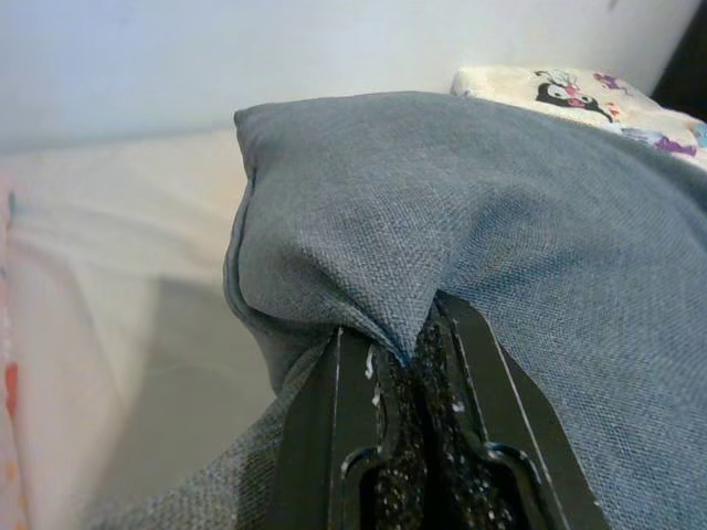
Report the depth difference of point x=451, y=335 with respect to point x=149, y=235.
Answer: -543 millimetres
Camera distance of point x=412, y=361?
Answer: 78 millimetres
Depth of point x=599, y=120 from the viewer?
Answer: 1104 millimetres
